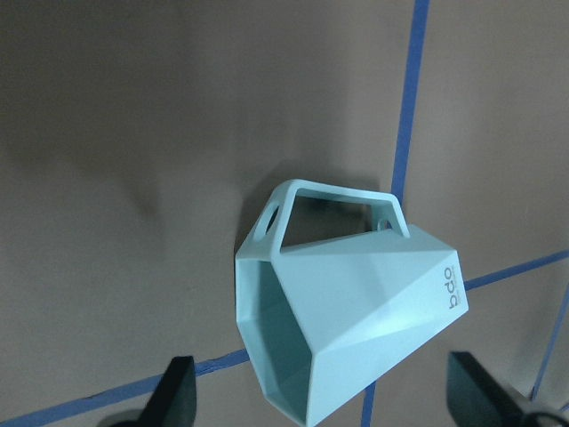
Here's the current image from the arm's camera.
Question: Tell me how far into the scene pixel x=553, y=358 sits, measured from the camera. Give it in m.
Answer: 0.454 m.

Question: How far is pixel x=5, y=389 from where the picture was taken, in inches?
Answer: 7.4 in.

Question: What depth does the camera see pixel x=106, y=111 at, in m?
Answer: 0.166 m.

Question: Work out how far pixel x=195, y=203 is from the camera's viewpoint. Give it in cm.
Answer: 19.8 cm.

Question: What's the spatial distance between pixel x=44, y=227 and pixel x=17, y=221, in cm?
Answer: 1.0 cm.

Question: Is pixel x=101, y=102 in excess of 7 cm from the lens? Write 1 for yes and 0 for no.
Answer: 1

